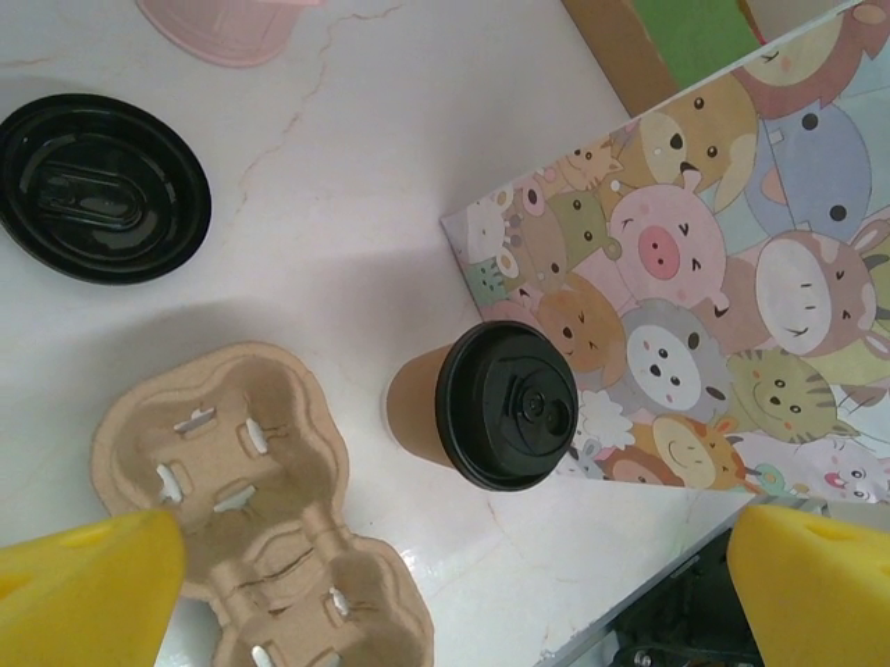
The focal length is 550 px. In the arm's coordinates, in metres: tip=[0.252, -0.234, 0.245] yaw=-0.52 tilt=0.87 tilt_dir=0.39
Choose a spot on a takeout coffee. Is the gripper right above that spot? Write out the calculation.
Takeout coffee: pixel (504, 406)
Where the gripper would land: (190, 476)
Offset right in the image ≈ 0.120 m
Offset up in the image ≈ 0.033 m
Image right, in the arm's axes = (cos(yaw), sin(yaw)) = (cos(-0.52), sin(-0.52)) = (0.868, -0.497)
Image up, in the arm's axes = (-sin(yaw), cos(yaw)) = (0.497, 0.868)
Move = offset right · image right + offset up · image up = 0.120 · (0.868, -0.497) + 0.033 · (0.497, 0.868) = (0.121, -0.031) m
Goal = tip + move = (0.252, -0.234) + (0.121, -0.031) = (0.373, -0.265) m
Distance to move = √(0.121² + (-0.031)²) = 0.125 m
Lined up (within 0.02 m)? 0.125 ≥ 0.02, so no
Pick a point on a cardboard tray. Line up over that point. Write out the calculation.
Cardboard tray: pixel (252, 516)
Where the gripper would land: (190, 476)
Offset right in the image ≈ 0.028 m
Offset up in the image ≈ -0.020 m
Image right, in the arm's axes = (cos(yaw), sin(yaw)) = (cos(-0.52), sin(-0.52)) = (0.868, -0.497)
Image up, in the arm's axes = (-sin(yaw), cos(yaw)) = (0.497, 0.868)
Move = offset right · image right + offset up · image up = 0.028 · (0.868, -0.497) + (-0.020) · (0.497, 0.868) = (0.014, -0.031) m
Goal = tip + move = (0.252, -0.234) + (0.014, -0.031) = (0.266, -0.265) m
Distance to move = √(0.014² + (-0.031)²) = 0.034 m
Already lined up (within 0.02 m)? 0.034 ≥ 0.02, so no
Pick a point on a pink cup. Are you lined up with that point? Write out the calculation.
Pink cup: pixel (230, 21)
Where the gripper would land: (190, 476)
Offset right in the image ≈ -0.008 m (measured parallel to the ground, though from here the point appears right of the landing spot)
Offset up in the image ≈ 0.229 m
Image right, in the arm's axes = (cos(yaw), sin(yaw)) = (cos(-0.52), sin(-0.52)) = (0.868, -0.497)
Image up, in the arm's axes = (-sin(yaw), cos(yaw)) = (0.497, 0.868)
Move = offset right · image right + offset up · image up = -0.008 · (0.868, -0.497) + 0.229 · (0.497, 0.868) = (0.107, 0.203) m
Goal = tip + move = (0.252, -0.234) + (0.107, 0.203) = (0.359, -0.031) m
Distance to move = √(0.107² + 0.203²) = 0.229 m
Lined up (within 0.02 m)? 0.229 ≥ 0.02, so no
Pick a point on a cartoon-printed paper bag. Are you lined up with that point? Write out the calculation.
Cartoon-printed paper bag: pixel (709, 307)
Where the gripper would land: (190, 476)
Offset right in the image ≈ 0.189 m
Offset up in the image ≈ 0.077 m
Image right, in the arm's axes = (cos(yaw), sin(yaw)) = (cos(-0.52), sin(-0.52)) = (0.868, -0.497)
Image up, in the arm's axes = (-sin(yaw), cos(yaw)) = (0.497, 0.868)
Move = offset right · image right + offset up · image up = 0.189 · (0.868, -0.497) + 0.077 · (0.497, 0.868) = (0.202, -0.027) m
Goal = tip + move = (0.252, -0.234) + (0.202, -0.027) = (0.454, -0.261) m
Distance to move = √(0.202² + (-0.027)²) = 0.204 m
Lined up (within 0.02 m)? 0.204 ≥ 0.02, so no
